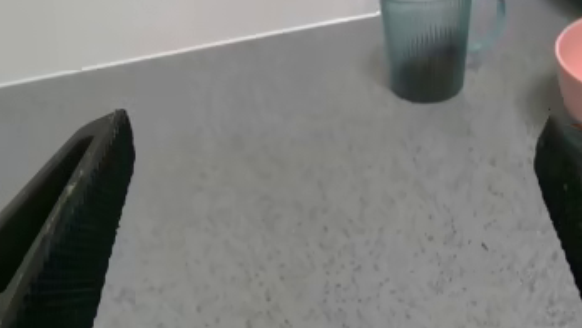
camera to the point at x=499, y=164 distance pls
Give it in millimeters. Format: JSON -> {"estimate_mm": 442}
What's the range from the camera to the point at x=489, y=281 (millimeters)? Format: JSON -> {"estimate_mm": 358}
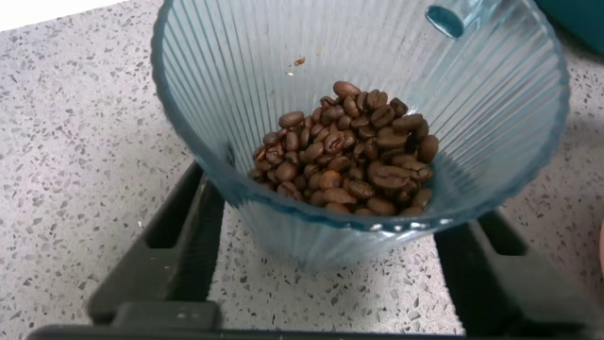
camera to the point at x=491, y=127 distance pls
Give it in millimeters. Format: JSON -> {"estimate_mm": 97}
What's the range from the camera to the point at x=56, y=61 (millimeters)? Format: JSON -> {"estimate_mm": 185}
